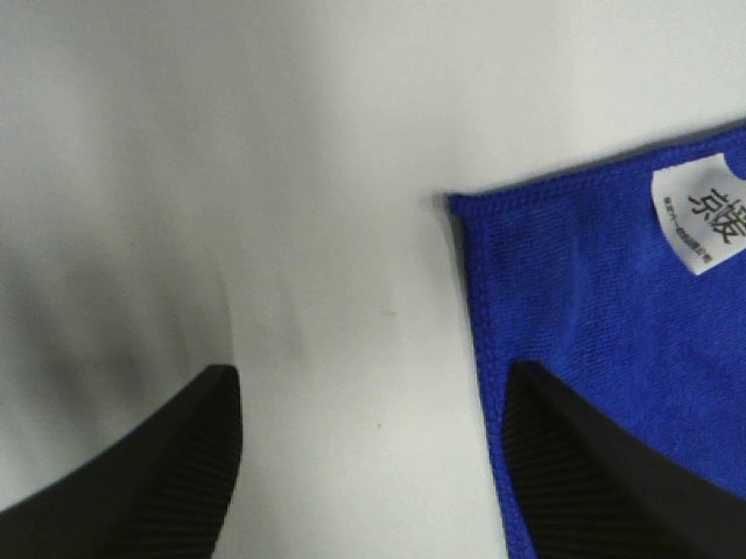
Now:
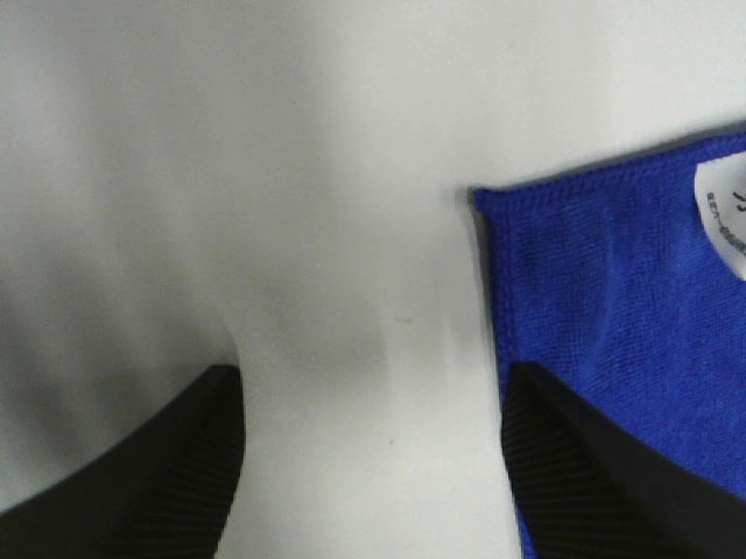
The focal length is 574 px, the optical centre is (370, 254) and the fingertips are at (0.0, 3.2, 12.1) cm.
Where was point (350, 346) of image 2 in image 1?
[340, 336]
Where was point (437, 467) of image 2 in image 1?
[422, 449]
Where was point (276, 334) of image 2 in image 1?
[273, 325]
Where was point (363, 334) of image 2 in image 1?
[352, 326]
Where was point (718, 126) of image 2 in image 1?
[672, 137]
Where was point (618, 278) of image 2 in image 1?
[584, 275]
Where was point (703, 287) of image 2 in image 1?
[666, 284]
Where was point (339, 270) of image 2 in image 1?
[330, 268]
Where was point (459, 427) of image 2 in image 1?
[441, 412]
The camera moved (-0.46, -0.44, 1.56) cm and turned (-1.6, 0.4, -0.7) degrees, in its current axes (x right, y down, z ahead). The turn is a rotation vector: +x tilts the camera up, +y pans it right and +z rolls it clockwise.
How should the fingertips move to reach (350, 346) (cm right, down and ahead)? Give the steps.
Match in image 1: (340, 336)
Lens distortion: small
Without the rotation = (340, 336) rotated by (1.6, -0.4, 0.7) degrees = (335, 319)
Shift in y = 319 - 346 = -27 px
Pixels from centre = 319 - 254 = 65 px
Depth = (focal length * move down - pixels from centre * move ahead) / shift = (574 * (-0.44) - 65 * 1.56) / (-27) = (-252.56 - 101.4) / (-27) = -353.96 / (-27) = 13.1 cm
Right of the camera = (x - centre x) * depth / focal length = (350 - 370) * 13.1 / 574 = -0.5 cm
Down from the camera = (y - centre y) * depth / focal length = (346 - 254) * 13.1 / 574 = 2.1 cm
From the fingertips = (right, down, depth) - fingertips = (-0.5, 2.1, 13.1) - (0.0, 3.2, 12.1) = (-0.5, -1.1, 1.0) cm
If I closed now, would that point be between the fingertips? maybe
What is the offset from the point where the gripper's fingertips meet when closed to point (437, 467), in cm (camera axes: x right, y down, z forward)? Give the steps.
Match in image 1: (422, 449)
Lens distortion: small
Without the rotation = (422, 449) rotated by (1.6, -0.4, 0.7) degrees = (415, 432)
Shift in y = 432 - 467 = -35 px
Pixels from centre = 432 - 254 = 178 px
Depth = (focal length * move down - pixels from centre * move ahead) / shift = (574 * (-0.44) - 178 * 1.56) / (-35) = (-252.56 - 277.68) / (-35) = -530.24 / (-35) = 15.1 cm
Right of the camera = (x - centre x) * depth / focal length = (437 - 370) * 15.1 / 574 = 1.8 cm
Down from the camera = (y - centre y) * depth / focal length = (467 - 254) * 15.1 / 574 = 5.6 cm
From the fingertips = (right, down, depth) - fingertips = (1.8, 5.6, 15.1) - (0.0, 3.2, 12.1) = (1.8, 2.4, 3.0) cm
If I closed now, would that point be between the fingertips? no
